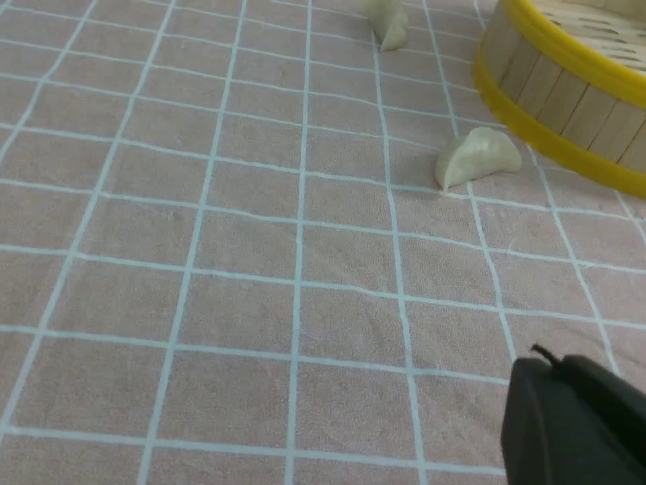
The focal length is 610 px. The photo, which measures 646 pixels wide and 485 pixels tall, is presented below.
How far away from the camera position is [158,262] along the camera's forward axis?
0.262 metres

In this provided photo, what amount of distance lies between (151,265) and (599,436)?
20.5 cm

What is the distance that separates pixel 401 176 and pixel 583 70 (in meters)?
0.120

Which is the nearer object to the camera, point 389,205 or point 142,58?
point 389,205

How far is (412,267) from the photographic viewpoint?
29.1 centimetres

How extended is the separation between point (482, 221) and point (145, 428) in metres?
0.201

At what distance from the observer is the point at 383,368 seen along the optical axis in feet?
0.810

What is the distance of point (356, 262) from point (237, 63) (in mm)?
174

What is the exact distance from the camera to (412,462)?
22.1 cm

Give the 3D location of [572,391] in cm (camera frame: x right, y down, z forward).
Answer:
(4.1, 2.5, 10.1)

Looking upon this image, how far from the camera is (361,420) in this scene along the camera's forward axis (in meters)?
0.228

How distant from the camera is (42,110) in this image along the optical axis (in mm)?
317

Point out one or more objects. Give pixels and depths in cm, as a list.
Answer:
- steamer (588,114): 35.7 cm

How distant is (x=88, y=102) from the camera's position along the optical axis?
0.330 metres

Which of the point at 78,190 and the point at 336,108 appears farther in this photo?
the point at 336,108

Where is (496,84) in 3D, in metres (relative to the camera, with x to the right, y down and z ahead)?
(0.115, -0.105, 0.407)

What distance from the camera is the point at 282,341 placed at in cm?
24.6

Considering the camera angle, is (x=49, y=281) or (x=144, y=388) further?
(x=49, y=281)
